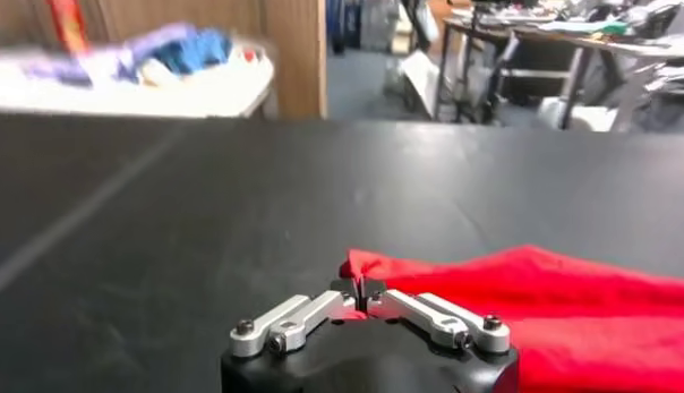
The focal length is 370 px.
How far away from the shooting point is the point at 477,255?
29.3 centimetres

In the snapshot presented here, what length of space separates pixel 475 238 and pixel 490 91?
2048 mm

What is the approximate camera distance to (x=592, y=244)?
311mm

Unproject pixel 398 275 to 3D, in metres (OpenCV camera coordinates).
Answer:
(0.039, 0.056, 0.263)

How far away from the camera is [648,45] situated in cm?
137.3

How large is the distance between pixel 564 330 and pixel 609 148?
39.4cm

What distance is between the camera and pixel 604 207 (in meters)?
0.36

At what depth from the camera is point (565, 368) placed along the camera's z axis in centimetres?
18.4

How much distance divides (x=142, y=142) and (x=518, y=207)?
444mm

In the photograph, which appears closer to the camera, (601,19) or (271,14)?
(271,14)

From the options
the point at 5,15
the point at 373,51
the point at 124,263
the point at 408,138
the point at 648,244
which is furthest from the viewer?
the point at 373,51

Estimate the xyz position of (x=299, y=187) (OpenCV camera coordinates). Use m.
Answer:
(-0.043, -0.009, 0.378)

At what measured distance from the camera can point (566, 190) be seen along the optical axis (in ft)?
1.28

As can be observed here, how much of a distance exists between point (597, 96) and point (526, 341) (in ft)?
10.14

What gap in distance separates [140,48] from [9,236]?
0.56 m

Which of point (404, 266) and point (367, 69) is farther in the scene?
point (367, 69)

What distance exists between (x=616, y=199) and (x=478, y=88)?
2128 mm

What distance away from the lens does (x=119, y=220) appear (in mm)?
318

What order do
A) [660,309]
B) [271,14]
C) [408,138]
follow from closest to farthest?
[660,309], [408,138], [271,14]

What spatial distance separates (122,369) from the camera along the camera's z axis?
7.74 inches

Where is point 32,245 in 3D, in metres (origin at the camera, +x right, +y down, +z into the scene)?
(-0.239, 0.038, 0.285)

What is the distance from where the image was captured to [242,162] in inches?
16.69

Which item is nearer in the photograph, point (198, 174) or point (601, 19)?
point (198, 174)
